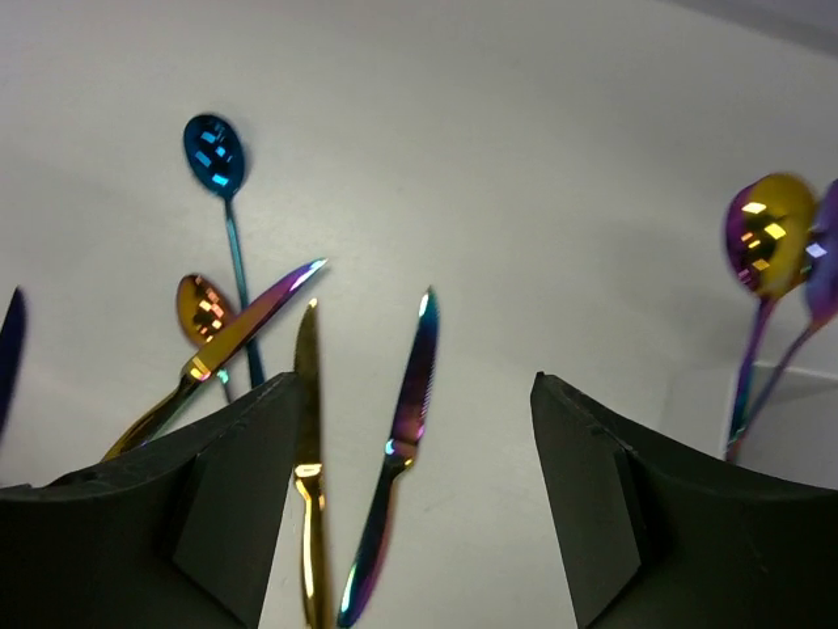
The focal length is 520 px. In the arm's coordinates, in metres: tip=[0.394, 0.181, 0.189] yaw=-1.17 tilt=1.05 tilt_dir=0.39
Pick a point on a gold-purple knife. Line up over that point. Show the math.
Gold-purple knife: at (409, 422)
Where the gripper would land: (415, 400)
Error right in the picture ≈ -0.004 m
Error up in the picture ≈ -0.014 m
Picture right, in the arm's axes = (cos(yaw), sin(yaw)) = (cos(-1.17), sin(-1.17)) = (0.390, -0.921)
Picture up, in the arm's axes = (-sin(yaw), cos(yaw)) = (0.921, 0.390)
Move = error right × picture right + error up × picture up = -0.004 × (0.390, -0.921) + (-0.014) × (0.921, 0.390) = (-0.014, -0.002) m
Goal = tip + move = (0.394, 0.181) + (-0.014, -0.002) = (0.380, 0.179) m
Distance to move = √((-0.014)² + (-0.002)²) = 0.014 m
Lined up to begin with (within 0.02 m)? 0.014 < 0.02, so yes
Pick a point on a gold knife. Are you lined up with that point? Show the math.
Gold knife: at (309, 484)
Where the gripper would land: (415, 400)
Error right in the picture ≈ -0.066 m
Error up in the picture ≈ -0.051 m
Picture right, in the arm's axes = (cos(yaw), sin(yaw)) = (cos(-1.17), sin(-1.17)) = (0.390, -0.921)
Picture up, in the arm's axes = (-sin(yaw), cos(yaw)) = (0.921, 0.390)
Move = error right × picture right + error up × picture up = -0.066 × (0.390, -0.921) + (-0.051) × (0.921, 0.390) = (-0.073, 0.041) m
Goal = tip + move = (0.394, 0.181) + (-0.073, 0.041) = (0.321, 0.222) m
Distance to move = √((-0.073)² + 0.041²) = 0.084 m
Lined up (within 0.02 m)? 0.084 ≥ 0.02, so no
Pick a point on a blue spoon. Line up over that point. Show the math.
Blue spoon: at (214, 150)
Where the gripper would land: (415, 400)
Error right in the picture ≈ -0.132 m
Error up in the picture ≈ 0.162 m
Picture right, in the arm's axes = (cos(yaw), sin(yaw)) = (cos(-1.17), sin(-1.17)) = (0.390, -0.921)
Picture up, in the arm's axes = (-sin(yaw), cos(yaw)) = (0.921, 0.390)
Move = error right × picture right + error up × picture up = -0.132 × (0.390, -0.921) + 0.162 × (0.921, 0.390) = (0.098, 0.185) m
Goal = tip + move = (0.394, 0.181) + (0.098, 0.185) = (0.492, 0.366) m
Distance to move = √(0.098² + 0.185²) = 0.209 m
Lined up to begin with (within 0.02 m)? 0.209 ≥ 0.02, so no
